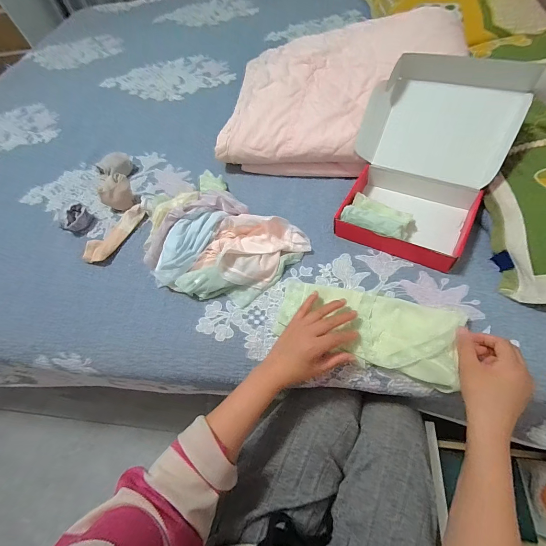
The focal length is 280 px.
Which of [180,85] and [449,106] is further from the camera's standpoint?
[180,85]

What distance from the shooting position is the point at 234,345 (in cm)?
45.6

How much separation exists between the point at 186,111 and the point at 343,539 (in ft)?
3.03

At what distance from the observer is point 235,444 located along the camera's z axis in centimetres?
36.3

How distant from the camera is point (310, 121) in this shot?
0.56 meters

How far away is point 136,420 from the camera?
0.89 meters

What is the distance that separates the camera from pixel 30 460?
769 mm

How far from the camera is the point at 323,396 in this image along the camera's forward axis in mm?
455

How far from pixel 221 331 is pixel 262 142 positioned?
1.247 feet

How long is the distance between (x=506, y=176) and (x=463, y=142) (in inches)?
3.55

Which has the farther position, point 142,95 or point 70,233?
point 142,95

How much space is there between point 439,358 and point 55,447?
3.305ft

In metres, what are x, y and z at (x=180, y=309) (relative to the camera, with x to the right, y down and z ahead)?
(-0.160, 0.062, 0.488)

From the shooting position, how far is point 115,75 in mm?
787

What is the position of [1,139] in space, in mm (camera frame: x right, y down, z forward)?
(-607, -299, 632)

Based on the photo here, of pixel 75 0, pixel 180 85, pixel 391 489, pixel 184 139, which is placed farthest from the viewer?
pixel 75 0

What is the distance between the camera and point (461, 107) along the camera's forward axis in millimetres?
469

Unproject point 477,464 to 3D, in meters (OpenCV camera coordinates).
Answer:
(0.217, 0.203, 0.300)

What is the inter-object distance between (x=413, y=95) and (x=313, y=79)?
0.690ft

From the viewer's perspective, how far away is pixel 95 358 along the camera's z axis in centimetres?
46.5

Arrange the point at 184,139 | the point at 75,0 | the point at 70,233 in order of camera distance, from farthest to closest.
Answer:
1. the point at 75,0
2. the point at 184,139
3. the point at 70,233

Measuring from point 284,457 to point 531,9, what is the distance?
1.02m

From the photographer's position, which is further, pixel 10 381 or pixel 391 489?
pixel 10 381
